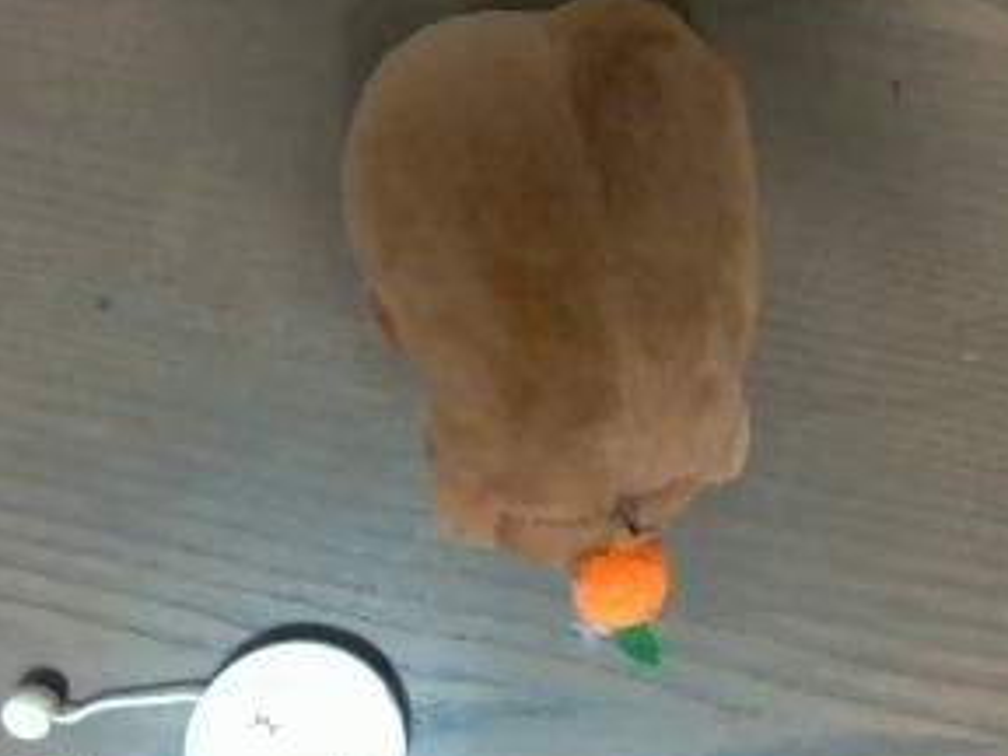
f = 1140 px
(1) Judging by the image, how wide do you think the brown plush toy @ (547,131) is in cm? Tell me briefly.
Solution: Around 7.5 cm across.
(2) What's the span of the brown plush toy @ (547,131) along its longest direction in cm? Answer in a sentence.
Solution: It's 10.8 cm long.
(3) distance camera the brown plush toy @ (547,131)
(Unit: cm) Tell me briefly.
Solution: Roughly 19.7 cm from the viewpoint.
